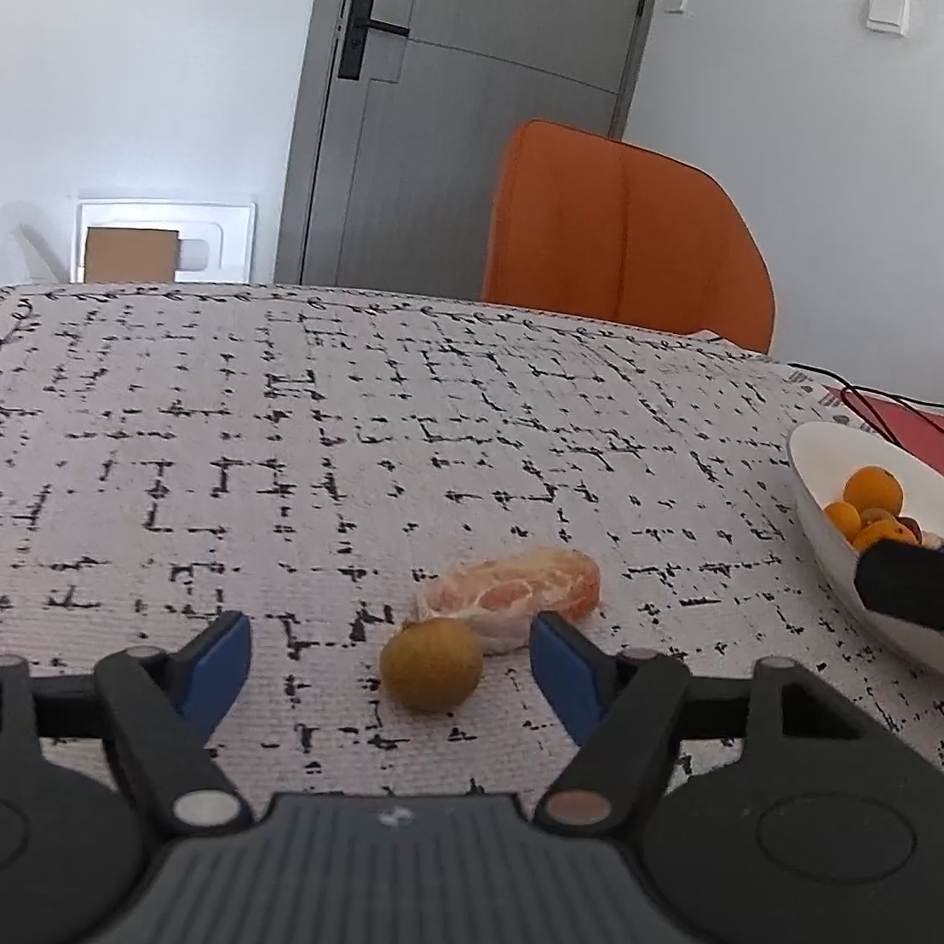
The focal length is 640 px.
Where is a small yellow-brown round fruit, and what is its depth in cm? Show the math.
Pixel: (431, 663)
Endpoints: (380, 665), (482, 665)
Size in pixels = 482 - 380 = 102 px
Physical size ≈ 2.7 cm
Depth = focal length × physical size / size in pixels = 640 × 2.7 / 102 = 16.9 cm
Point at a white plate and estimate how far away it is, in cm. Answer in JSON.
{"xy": [824, 455], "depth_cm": 29.8}
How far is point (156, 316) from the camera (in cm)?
35.2
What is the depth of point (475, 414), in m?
0.31
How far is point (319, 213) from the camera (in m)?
1.51
